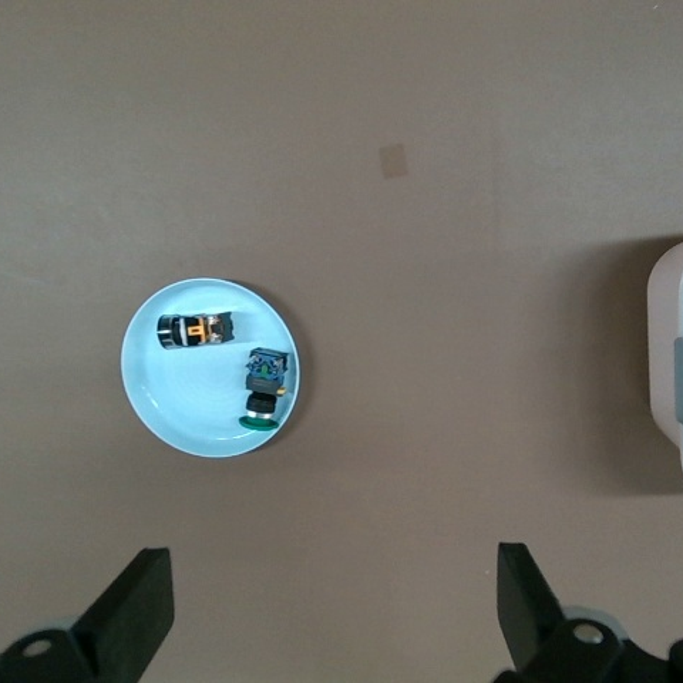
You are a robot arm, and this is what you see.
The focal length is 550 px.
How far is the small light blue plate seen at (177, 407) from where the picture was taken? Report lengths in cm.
58.0 centimeters
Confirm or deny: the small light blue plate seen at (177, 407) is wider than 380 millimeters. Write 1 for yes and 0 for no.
0
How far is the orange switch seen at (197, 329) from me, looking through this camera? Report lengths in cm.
53.0 centimeters
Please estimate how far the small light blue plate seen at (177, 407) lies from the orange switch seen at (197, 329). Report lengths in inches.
4.0 inches
